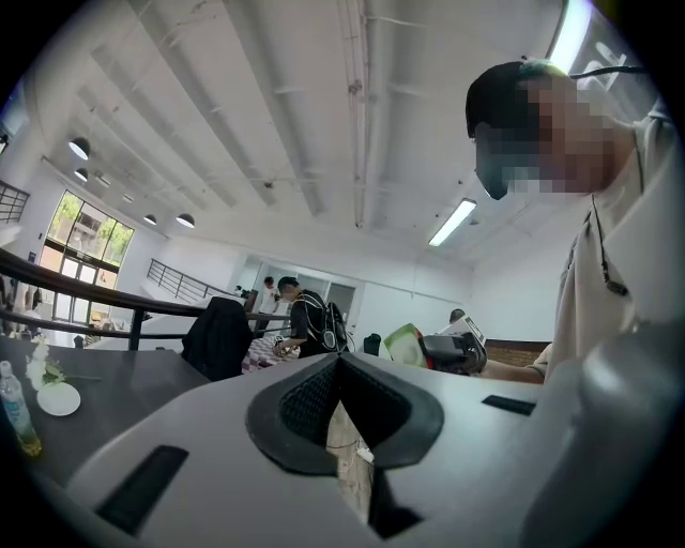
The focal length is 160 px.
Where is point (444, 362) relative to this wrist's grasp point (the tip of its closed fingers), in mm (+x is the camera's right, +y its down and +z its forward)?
(144, 78, 90)

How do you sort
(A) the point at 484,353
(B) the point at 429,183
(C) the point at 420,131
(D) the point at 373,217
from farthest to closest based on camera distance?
(D) the point at 373,217
(B) the point at 429,183
(C) the point at 420,131
(A) the point at 484,353

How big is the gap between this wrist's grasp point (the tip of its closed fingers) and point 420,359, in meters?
0.135

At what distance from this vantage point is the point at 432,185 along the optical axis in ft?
7.143

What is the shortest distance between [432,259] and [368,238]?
1683mm

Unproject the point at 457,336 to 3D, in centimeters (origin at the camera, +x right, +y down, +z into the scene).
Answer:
(18.3, 10.0, 21.7)

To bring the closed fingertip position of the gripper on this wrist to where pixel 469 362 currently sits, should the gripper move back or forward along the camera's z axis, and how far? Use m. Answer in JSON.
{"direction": "forward", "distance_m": 0.093}

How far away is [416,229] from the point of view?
3.262 m

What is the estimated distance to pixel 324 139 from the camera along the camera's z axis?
1.911 meters

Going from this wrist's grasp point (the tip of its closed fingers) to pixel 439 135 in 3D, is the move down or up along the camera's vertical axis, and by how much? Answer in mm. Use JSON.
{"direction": "up", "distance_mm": 1746}

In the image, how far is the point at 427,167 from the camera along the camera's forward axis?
1.922 meters

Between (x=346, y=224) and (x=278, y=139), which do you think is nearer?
(x=278, y=139)

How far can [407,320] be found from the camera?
3507mm

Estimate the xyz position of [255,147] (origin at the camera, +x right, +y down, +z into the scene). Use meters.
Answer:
(-1.417, -2.068, 2.047)

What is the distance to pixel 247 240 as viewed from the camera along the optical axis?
3.626 m

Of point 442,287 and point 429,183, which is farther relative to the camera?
point 442,287

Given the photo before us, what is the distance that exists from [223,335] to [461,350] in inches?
48.02

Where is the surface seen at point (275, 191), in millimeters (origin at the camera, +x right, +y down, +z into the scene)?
(-1399, -1741, 3036)

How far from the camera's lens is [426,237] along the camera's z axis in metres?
3.369

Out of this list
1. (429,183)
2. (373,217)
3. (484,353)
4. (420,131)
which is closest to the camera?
(484,353)

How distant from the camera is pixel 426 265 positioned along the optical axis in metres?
3.651

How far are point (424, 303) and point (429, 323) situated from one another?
508 millimetres

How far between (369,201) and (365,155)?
0.982 m

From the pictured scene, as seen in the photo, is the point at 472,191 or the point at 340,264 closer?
the point at 472,191

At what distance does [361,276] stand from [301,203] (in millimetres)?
2089

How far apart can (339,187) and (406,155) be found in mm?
1301

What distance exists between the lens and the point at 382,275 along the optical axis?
11.811 ft
